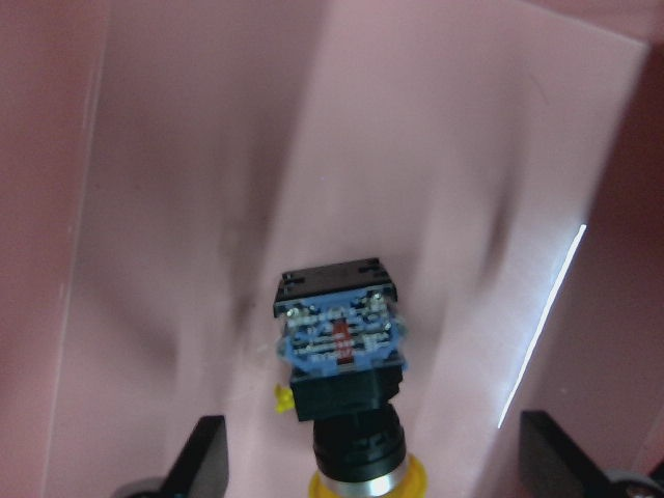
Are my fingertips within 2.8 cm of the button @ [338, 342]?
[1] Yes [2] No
2
